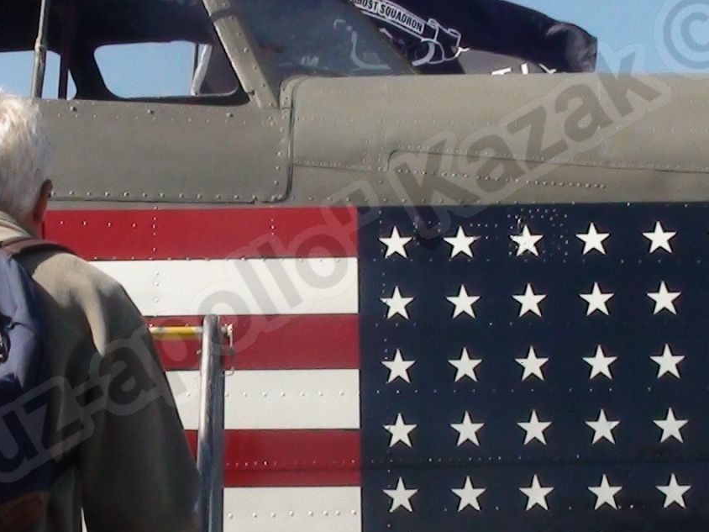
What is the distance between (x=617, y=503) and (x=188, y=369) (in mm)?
1136

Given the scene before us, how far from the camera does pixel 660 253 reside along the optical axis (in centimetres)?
399

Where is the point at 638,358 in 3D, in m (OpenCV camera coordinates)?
(0.73, 0.24, 3.89)

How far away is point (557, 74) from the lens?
14.8 ft

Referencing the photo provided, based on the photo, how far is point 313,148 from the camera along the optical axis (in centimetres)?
409

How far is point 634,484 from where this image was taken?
12.4ft

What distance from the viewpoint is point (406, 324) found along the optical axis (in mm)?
3909

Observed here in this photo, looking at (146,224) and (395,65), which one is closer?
(146,224)

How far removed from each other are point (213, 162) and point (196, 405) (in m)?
0.70

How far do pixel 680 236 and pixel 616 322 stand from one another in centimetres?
30

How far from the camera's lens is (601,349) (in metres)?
3.90

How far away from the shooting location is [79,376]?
2.43 metres

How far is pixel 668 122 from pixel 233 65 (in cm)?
124

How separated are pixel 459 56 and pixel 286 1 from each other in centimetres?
565

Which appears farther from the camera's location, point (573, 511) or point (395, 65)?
point (395, 65)

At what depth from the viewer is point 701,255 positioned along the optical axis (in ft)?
13.1

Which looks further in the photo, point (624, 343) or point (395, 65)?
point (395, 65)

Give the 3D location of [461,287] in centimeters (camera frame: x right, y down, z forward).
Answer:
(28, 6, 394)

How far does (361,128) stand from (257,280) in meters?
0.55

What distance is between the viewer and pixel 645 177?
4068 millimetres

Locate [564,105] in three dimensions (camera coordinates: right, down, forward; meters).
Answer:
(0.58, -0.45, 4.24)
